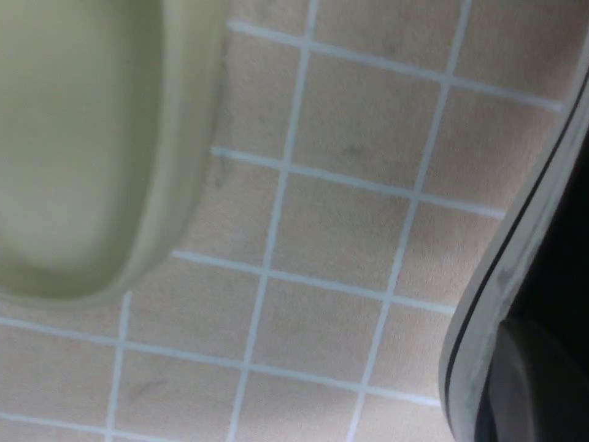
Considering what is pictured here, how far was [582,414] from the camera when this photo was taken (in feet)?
0.259

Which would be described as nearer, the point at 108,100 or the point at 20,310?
the point at 108,100

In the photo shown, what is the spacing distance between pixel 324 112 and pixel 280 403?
12.4 centimetres

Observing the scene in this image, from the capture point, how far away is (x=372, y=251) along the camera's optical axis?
8.53 inches

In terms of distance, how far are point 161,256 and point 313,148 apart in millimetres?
69

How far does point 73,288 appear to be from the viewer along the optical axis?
0.196m

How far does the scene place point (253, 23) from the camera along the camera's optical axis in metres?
0.191

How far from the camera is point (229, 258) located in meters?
0.218

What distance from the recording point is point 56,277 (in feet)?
0.649

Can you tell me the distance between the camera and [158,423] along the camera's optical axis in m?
0.240

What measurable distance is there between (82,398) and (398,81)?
0.594ft

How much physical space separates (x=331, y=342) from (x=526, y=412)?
149 mm

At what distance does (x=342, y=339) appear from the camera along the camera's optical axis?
0.228 metres

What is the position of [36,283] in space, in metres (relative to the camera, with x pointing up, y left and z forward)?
(-0.022, 0.090, 0.197)

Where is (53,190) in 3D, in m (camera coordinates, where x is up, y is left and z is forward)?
(0.010, 0.082, 0.193)

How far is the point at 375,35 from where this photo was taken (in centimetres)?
19.2

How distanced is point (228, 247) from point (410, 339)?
84 millimetres

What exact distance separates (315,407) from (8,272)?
132 mm

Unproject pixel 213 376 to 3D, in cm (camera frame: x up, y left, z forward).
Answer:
(-6.5, 3.4, 23.3)

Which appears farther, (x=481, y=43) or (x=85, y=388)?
(x=85, y=388)
